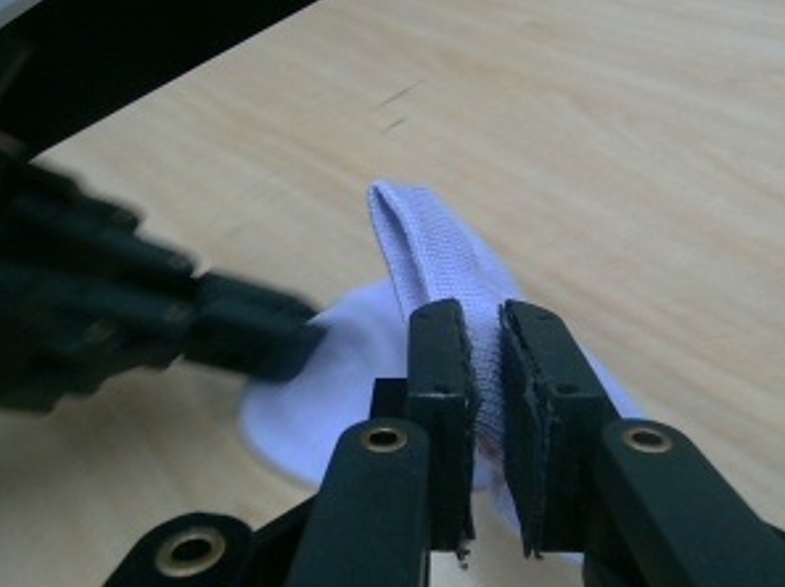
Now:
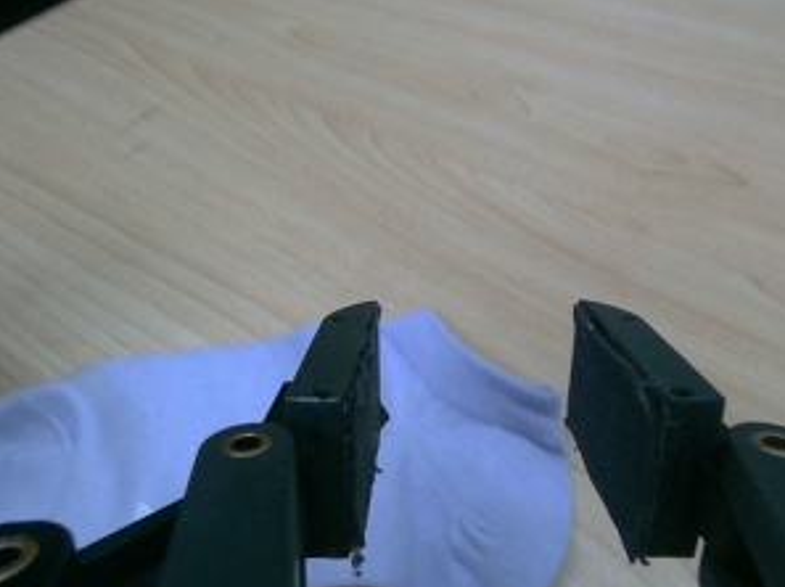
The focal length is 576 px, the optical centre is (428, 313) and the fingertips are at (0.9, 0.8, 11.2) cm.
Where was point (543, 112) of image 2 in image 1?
out of view
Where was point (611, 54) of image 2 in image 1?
out of view
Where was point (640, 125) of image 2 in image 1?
out of view
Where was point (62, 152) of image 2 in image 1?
[327, 124]
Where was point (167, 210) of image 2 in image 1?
[429, 176]
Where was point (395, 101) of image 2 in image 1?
[643, 87]
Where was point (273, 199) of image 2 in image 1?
[531, 172]
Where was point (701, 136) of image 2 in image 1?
out of view
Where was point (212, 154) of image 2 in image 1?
[465, 130]
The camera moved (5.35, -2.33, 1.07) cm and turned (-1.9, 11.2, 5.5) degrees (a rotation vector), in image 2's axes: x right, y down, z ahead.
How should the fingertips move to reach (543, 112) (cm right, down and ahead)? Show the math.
Match in image 1: out of view, so can't triangulate
Estimated depth ≈ 26.1 cm
Right of the camera = (x − centre x) × depth / focal length = (543 − 428) × 26.1 / 576 = 5.2 cm
Down from the camera = (y − centre y) × depth / focal length = (112 − 313) × 26.1 / 576 = -9.1 cm
Offset = (right, down, depth) − fingertips = (5.2, -9.1, 26.1) − (0.9, 0.8, 11.2) = (4.3, -9.9, 14.9) cm
If I closed now, would that point be between the fingertips? no
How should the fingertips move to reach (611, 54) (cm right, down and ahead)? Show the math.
Match in image 1: out of view, so can't triangulate
Estimated depth ≈ 28.6 cm
Right of the camera ≈ 9.2 cm
Down from the camera ≈ -13.0 cm
Offset = (right, down, depth) − fingertips = (9.2, -13.0, 28.6) − (0.9, 0.8, 11.2) = (8.3, -13.8, 17.4) cm
If I closed now, would that point be between the fingertips? no
